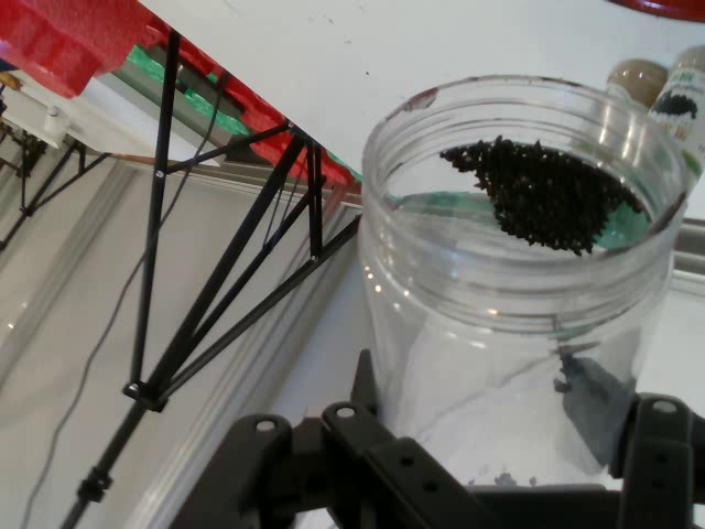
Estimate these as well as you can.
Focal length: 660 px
The range from the camera to pixel (278, 477) is 13 cm.
From pixel (231, 149) to pixel (122, 357) it is 131 cm.
The picture puts pixel (231, 149) at a depth of 96 cm.
